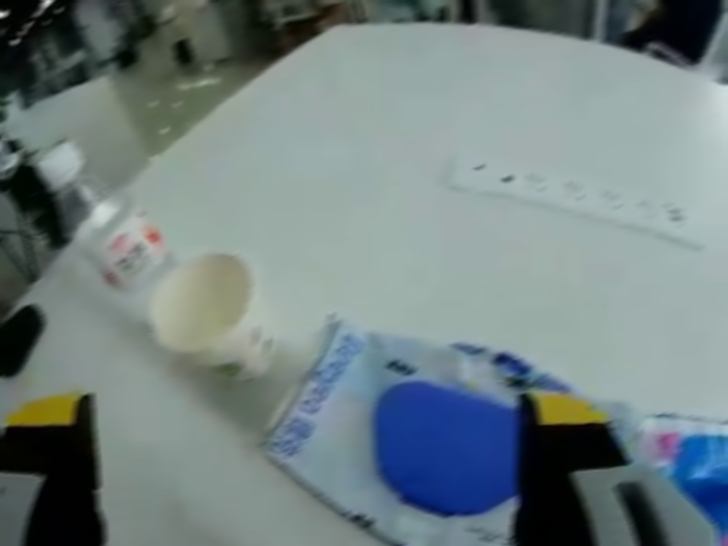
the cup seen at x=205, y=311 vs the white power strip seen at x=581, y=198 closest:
cup
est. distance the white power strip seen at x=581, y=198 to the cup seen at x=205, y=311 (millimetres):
339
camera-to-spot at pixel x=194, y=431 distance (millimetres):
220
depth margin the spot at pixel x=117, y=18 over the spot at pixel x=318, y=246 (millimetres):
2639
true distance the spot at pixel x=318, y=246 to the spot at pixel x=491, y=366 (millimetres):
178
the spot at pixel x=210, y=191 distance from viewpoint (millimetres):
404
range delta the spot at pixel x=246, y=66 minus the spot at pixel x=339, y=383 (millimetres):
2856
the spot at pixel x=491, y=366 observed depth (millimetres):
219
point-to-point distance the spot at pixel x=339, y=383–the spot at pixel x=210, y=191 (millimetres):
300
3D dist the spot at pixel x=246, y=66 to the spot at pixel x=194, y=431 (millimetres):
3736
